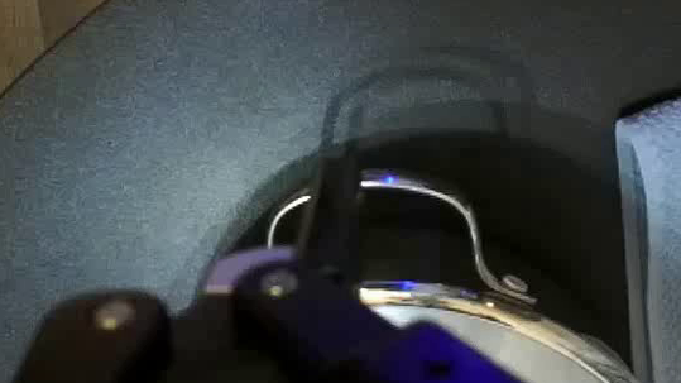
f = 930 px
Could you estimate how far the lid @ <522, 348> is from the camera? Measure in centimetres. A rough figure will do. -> 33 centimetres
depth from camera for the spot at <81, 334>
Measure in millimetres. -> 110 millimetres
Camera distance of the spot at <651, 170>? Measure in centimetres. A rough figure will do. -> 40 centimetres
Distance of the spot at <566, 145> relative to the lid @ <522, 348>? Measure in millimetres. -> 120 millimetres
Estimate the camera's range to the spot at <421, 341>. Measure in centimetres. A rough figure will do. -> 10 centimetres
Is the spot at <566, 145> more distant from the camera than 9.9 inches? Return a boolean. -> true
